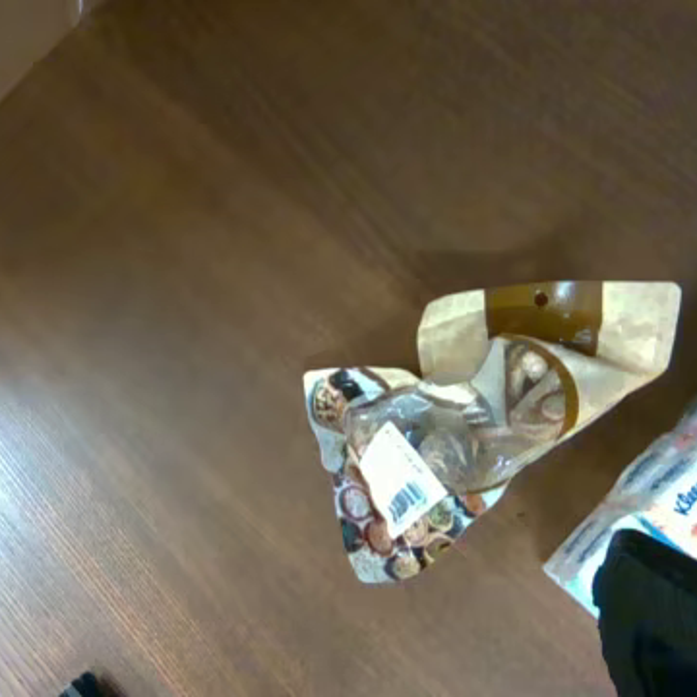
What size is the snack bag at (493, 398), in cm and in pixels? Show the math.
True size ≈ 20.5 cm
Opposite edges: (333, 489), (679, 294)
Apparent size = √((679 − 333)² + (489 − 294)²) = 397 px
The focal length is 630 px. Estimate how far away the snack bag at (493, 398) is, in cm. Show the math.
Distance = focal length × true size ÷ apparent size = 630 × 20.5 ÷ 397 = 32.5 cm
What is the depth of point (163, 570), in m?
0.404
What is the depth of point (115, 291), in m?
0.446
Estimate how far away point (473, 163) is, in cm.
42.5
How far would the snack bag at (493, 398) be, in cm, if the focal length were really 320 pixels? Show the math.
Distance = focal length × true size ÷ apparent size = 320 × 20.5 ÷ 397 = 16.5 cm
